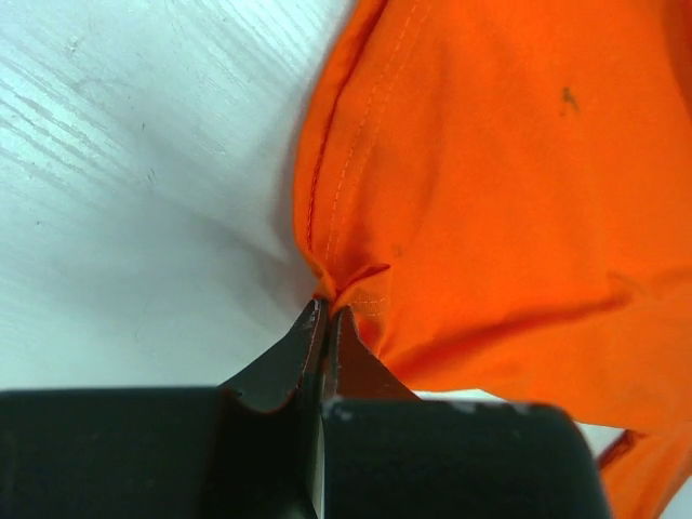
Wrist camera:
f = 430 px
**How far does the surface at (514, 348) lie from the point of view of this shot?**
Approx. 22.6 cm

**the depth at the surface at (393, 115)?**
Approx. 15.1 cm

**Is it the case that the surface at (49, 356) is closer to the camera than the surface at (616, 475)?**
Yep

